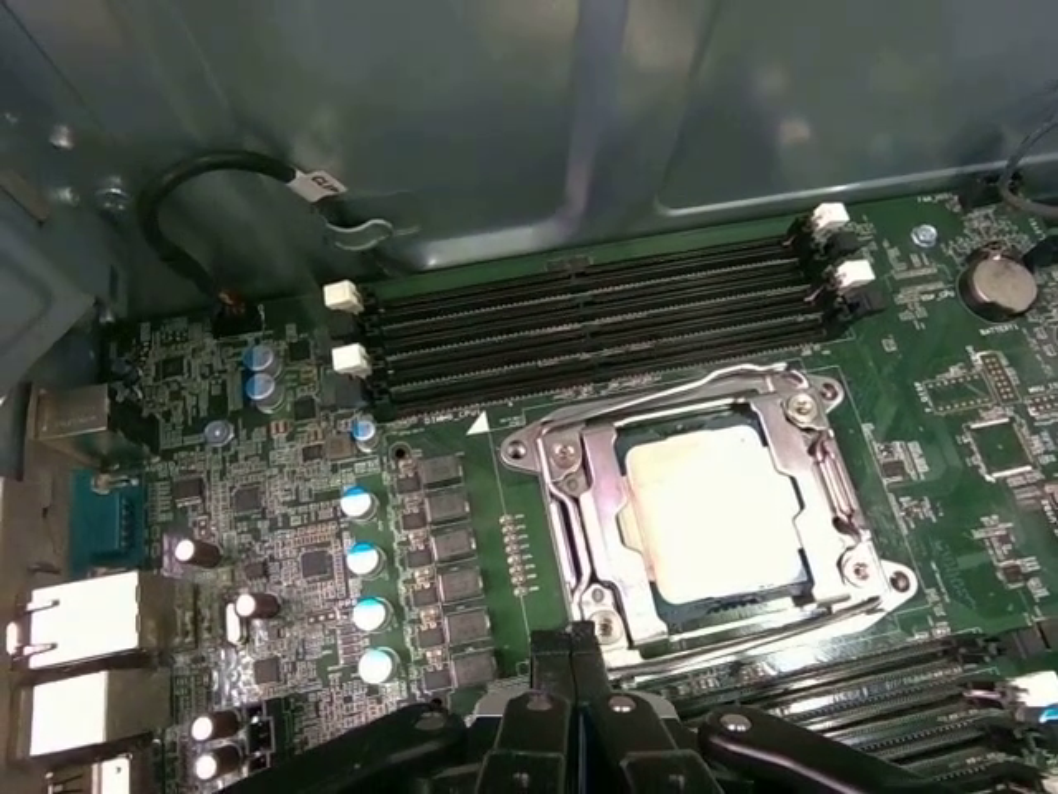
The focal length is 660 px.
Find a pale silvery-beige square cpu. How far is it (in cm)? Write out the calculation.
Location: (714, 510)
Edges: (628, 528), (798, 498)
Apparent span = sqrt((798 - 628)**2 + (528 - 498)**2) = 173 px
Real span ~ 4.7 cm
Distance from the camera = focal length * real span / apparent span = 660 * 4.7 / 173 = 17.9 cm
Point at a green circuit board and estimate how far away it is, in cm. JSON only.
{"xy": [296, 546], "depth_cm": 17.5}
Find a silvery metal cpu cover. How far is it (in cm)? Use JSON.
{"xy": [579, 497], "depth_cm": 17.7}
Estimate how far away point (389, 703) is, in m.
0.16
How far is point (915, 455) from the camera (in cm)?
18.8
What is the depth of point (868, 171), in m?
0.21
